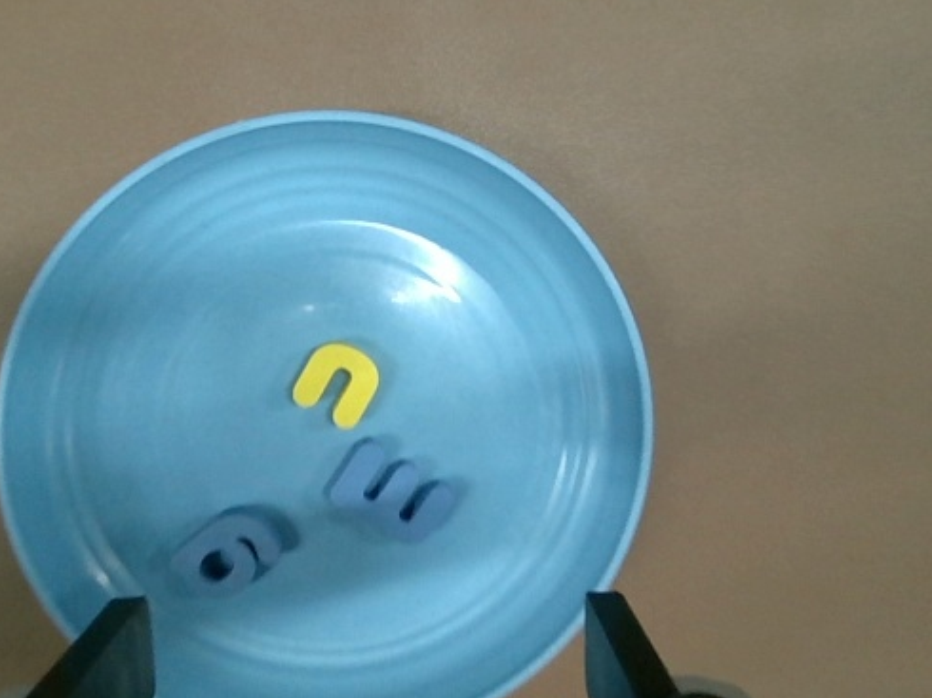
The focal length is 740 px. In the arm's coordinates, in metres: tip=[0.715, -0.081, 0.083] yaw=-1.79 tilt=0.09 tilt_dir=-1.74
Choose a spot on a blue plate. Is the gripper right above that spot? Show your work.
Blue plate: pixel (282, 236)
Spot straight below the gripper: (362, 494)
Offset right in the picture ≈ -0.024 m
Offset up in the picture ≈ 0.084 m
Picture right, in the arm's axes = (cos(yaw), sin(yaw)) = (cos(-1.79), sin(-1.79)) = (-0.217, -0.976)
Picture up, in the arm's axes = (-sin(yaw), cos(yaw)) = (0.976, -0.217)
Move = offset right × picture right + offset up × picture up = -0.024 × (-0.217, -0.976) + 0.084 × (0.976, -0.217) = (0.087, 0.005) m
Goal = tip + move = (0.715, -0.081) + (0.087, 0.005) = (0.802, -0.076) m
Distance to move = √(0.087² + 0.005²) = 0.087 m
Lined up (within 0.02 m)? 0.087 ≥ 0.02, so no
